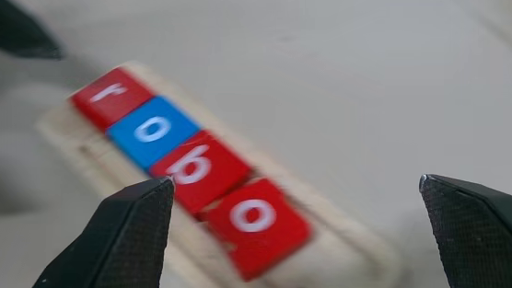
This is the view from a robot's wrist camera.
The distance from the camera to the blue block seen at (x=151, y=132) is 155 millimetres.
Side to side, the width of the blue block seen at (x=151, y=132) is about 29 millimetres.
